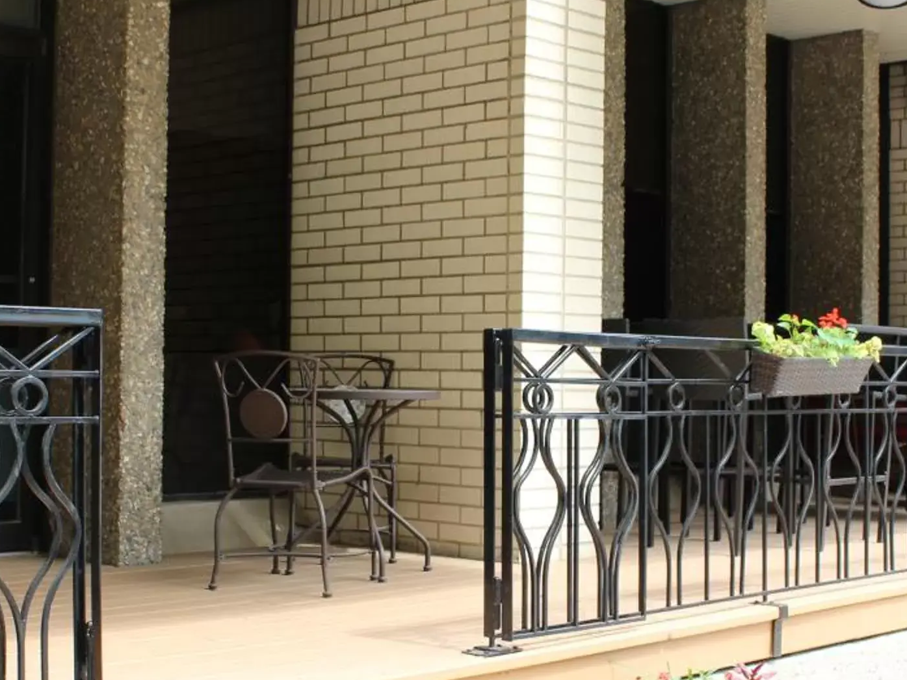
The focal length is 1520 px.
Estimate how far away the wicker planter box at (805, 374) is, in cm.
496.1
